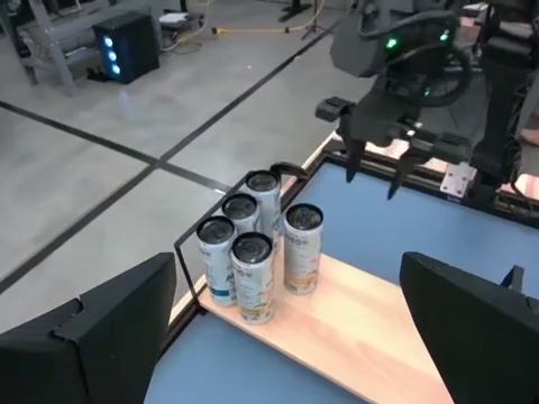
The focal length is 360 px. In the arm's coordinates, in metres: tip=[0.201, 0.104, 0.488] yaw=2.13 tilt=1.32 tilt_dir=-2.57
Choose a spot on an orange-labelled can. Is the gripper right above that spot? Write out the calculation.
Orange-labelled can: pixel (304, 240)
Spot straight below the gripper: below the picture
Offset right in the picture ~ 0.053 m
Offset up in the picture ~ 0.326 m
Picture right, in the arm's axes = (cos(yaw), sin(yaw)) = (cos(2.13), sin(2.13)) = (-0.531, 0.848)
Picture up, in the arm's axes = (-sin(yaw), cos(yaw)) = (-0.848, -0.531)
Move = offset right * picture right + offset up * picture up = 0.053 * (-0.531, 0.848) + 0.326 * (-0.848, -0.531) = (-0.305, -0.128) m
New position = tip + move = (0.201, 0.104) + (-0.305, -0.128) = (-0.104, -0.024) m
Distance to move = sqrt((-0.305)**2 + (-0.128)**2) = 0.331 m
Lined up (within 0.02 m)? 0.331 >= 0.02, so no
